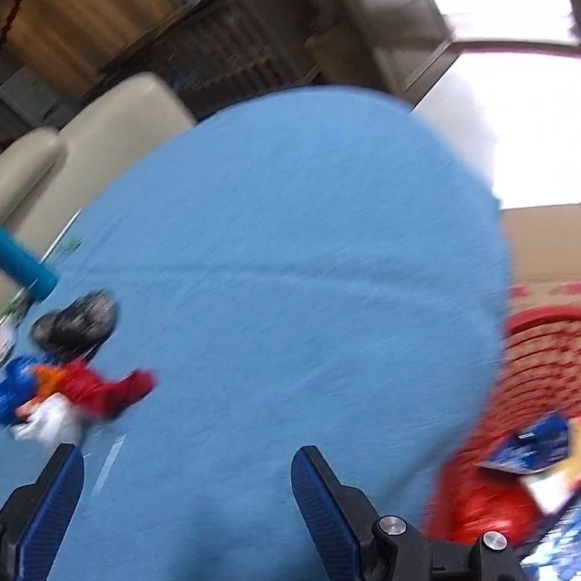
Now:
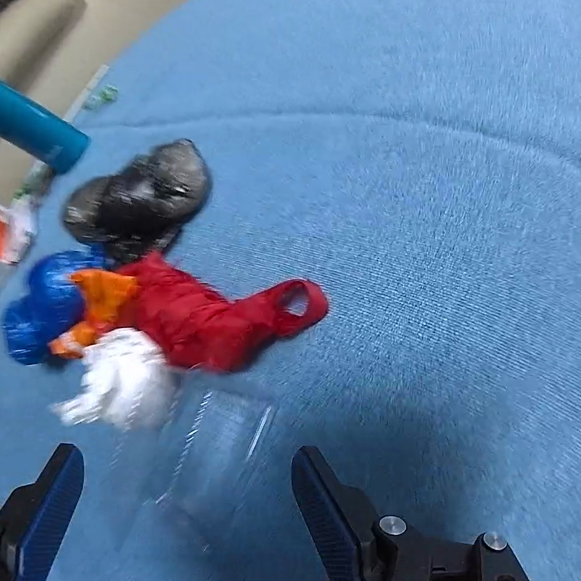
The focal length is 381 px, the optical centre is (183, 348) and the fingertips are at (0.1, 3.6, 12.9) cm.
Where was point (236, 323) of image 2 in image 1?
[105, 391]
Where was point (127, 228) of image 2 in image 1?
[67, 344]
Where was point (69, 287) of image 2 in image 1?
[30, 375]
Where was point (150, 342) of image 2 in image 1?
[66, 400]
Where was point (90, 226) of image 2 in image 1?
[45, 341]
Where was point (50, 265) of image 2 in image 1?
[20, 362]
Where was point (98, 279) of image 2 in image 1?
[46, 370]
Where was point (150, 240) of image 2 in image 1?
[80, 352]
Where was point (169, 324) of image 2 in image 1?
[75, 392]
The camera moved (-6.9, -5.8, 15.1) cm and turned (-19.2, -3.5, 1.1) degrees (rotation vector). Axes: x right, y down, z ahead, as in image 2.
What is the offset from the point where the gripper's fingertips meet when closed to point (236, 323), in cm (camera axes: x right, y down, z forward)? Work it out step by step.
In image 1: (105, 391)
Lens distortion: small
Without the rotation = (105, 391) rotated by (19.2, 3.5, -1.1) degrees = (128, 263)
Parallax in x = 128 - 236 = -108 px
Pixels from centre = 128 - 183 = -55 px
Depth = (focal length * move right - pixels from centre * move ahead) / parallax = (381 * (-6.9) - (-55) * 15.1) / (-108) = (-2628.9 - (-830.5)) / (-108) = -1798.4 / (-108) = 16.7 cm
Right of the camera = (x - centre x) * depth / focal length = (236 - 183) * 16.7 / 381 = 2.3 cm
Down from the camera = (y - centre y) * depth / focal length = (323 - 348) * 16.7 / 381 = -1.1 cm
From the fingertips = (right, down, depth) - fingertips = (2.3, -1.1, 16.7) - (0.1, 3.6, 12.9) = (2.2, -4.7, 3.8) cm
Is that point where the fingertips would close? no
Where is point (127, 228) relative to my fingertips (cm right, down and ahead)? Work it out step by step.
In image 1: (67, 344)
Lens distortion: too large to triangulate
Depth by eye ≈ 25.8 cm
Right of the camera ≈ -4.0 cm
Down from the camera ≈ -8.5 cm
From the fingertips = (right, down, depth) - fingertips = (-4.0, -8.5, 25.8) - (0.1, 3.6, 12.9) = (-4.1, -12.1, 12.9) cm
Is that point where the fingertips would close? no
